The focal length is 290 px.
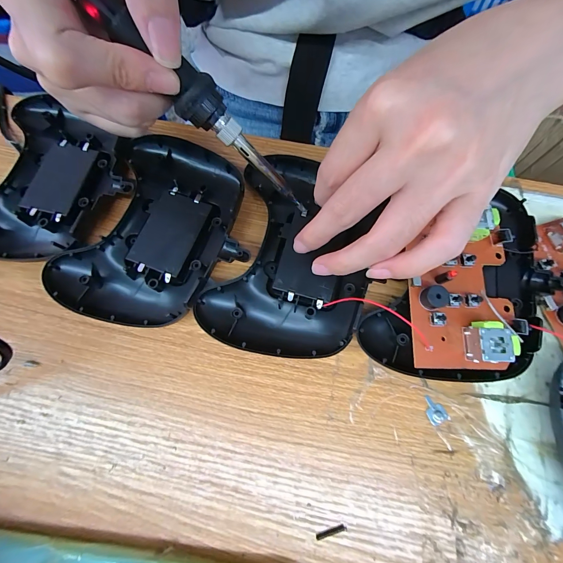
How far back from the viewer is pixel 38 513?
6.31 inches

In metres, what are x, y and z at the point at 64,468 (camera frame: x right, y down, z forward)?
(-0.114, 0.098, 0.166)

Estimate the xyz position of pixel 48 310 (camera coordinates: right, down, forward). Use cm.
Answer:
(-14.4, 1.7, 18.9)

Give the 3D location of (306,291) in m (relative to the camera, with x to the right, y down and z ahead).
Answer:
(0.015, 0.005, 0.169)

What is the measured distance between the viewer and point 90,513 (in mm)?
160

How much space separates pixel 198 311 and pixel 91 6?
0.139 meters

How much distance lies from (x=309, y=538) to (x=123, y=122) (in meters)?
0.217

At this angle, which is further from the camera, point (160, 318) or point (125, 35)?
point (160, 318)

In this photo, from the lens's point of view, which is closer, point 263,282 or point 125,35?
point 125,35

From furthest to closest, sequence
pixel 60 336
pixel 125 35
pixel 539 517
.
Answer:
1. pixel 60 336
2. pixel 539 517
3. pixel 125 35

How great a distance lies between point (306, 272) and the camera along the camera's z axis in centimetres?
17.2

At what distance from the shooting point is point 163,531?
157 mm

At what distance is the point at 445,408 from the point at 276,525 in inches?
4.22

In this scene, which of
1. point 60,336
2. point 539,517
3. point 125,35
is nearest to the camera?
point 125,35

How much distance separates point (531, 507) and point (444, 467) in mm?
43

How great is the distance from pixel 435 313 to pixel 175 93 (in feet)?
0.538

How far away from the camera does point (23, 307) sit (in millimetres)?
189

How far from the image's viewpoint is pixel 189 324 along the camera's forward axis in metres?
0.181

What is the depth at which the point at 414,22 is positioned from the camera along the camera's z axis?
0.670 feet

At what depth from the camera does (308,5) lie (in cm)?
19.1

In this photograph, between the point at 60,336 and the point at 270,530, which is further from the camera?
the point at 60,336

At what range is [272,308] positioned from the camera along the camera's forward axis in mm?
177

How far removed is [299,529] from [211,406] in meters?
0.074
